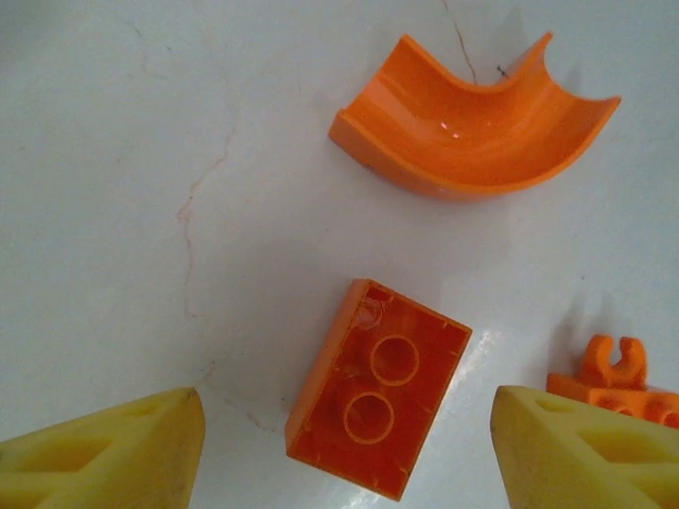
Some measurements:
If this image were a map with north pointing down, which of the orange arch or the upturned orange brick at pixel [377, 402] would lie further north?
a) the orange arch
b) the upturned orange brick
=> b
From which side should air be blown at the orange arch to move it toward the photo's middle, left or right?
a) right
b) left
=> a
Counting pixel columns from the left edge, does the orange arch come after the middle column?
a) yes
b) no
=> a
